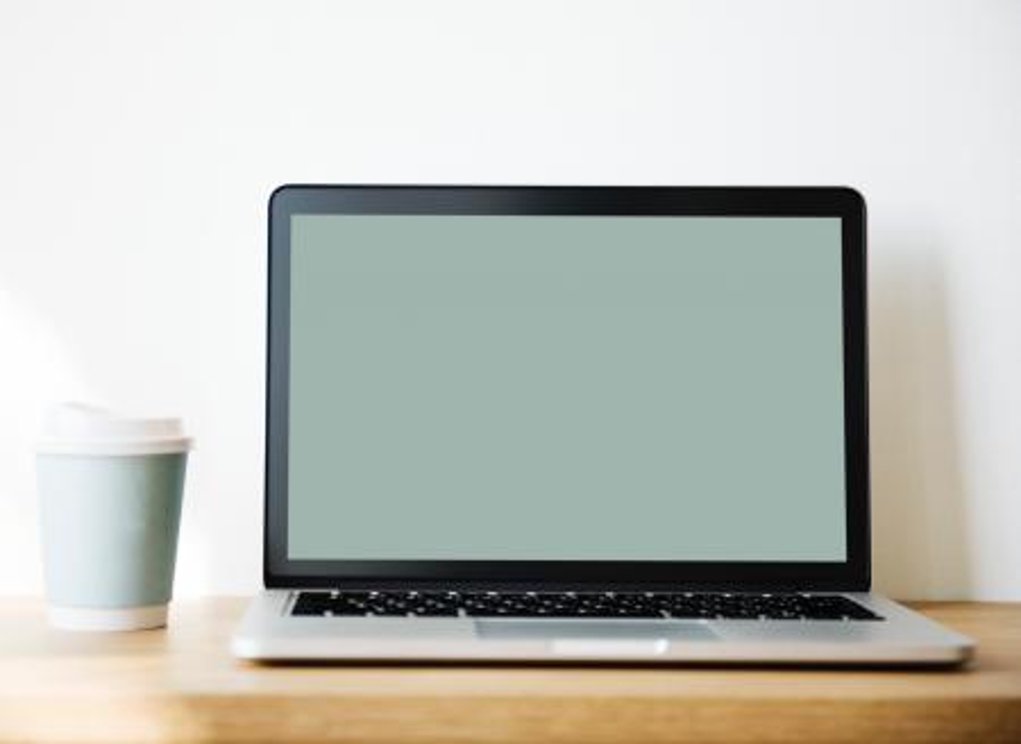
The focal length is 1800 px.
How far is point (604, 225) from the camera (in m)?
0.964
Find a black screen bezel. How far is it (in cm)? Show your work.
Location: (572, 205)
Edges: (268, 391), (863, 377)
Span in the image = √((863 - 268)² + (391 - 377)²) = 595 px
Real span ≈ 31.5 cm
Distance = focal length · real span / span in the image = 1800 · 31.5 / 595 = 95.3 cm
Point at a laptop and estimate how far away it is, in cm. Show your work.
Location: (572, 432)
Edges: (273, 398), (865, 459)
Span in the image = √((865 - 273)² + (459 - 398)²) = 595 px
Real span ≈ 31.6 cm
Distance = focal length · real span / span in the image = 1800 · 31.6 / 595 = 95.6 cm
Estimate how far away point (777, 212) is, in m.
0.964
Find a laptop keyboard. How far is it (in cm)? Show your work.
Location: (568, 606)
Edges: (296, 602), (876, 615)
Span in the image = √((876 - 296)² + (615 - 602)²) = 580 px
Real span ≈ 29.1 cm
Distance = focal length · real span / span in the image = 1800 · 29.1 / 580 = 90.3 cm
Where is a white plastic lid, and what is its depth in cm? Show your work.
Location: (107, 432)
Edges: (44, 429), (189, 438)
Span in the image = √((189 - 44)² + (438 - 429)²) = 145 px
Real span ≈ 7.3 cm
Distance = focal length · real span / span in the image = 1800 · 7.3 / 145 = 90.6 cm
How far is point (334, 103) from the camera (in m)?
1.048
